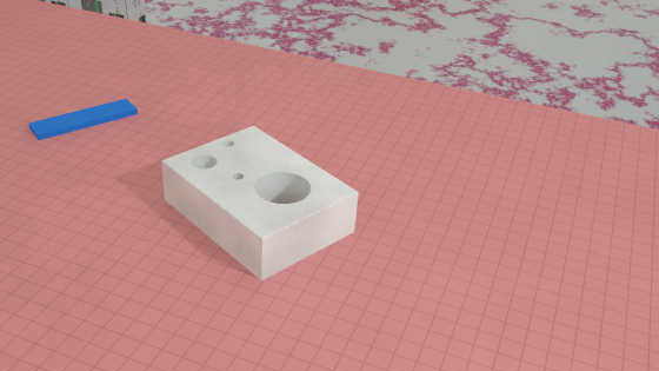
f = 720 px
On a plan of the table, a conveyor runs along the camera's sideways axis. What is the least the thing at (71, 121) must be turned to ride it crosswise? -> 51°.
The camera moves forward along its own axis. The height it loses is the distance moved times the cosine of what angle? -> 56°.
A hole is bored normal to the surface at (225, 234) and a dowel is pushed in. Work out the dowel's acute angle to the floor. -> 0°.
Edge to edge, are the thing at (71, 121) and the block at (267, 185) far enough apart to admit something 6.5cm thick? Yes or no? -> Yes.
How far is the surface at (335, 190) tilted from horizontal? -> 0°.
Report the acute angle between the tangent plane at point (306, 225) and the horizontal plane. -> 89°.
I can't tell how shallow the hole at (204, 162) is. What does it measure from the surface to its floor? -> 0.7cm.
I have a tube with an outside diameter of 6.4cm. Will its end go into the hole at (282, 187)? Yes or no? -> No.
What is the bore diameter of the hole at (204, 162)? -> 1.7cm.
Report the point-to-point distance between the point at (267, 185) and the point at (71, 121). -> 19.6cm.
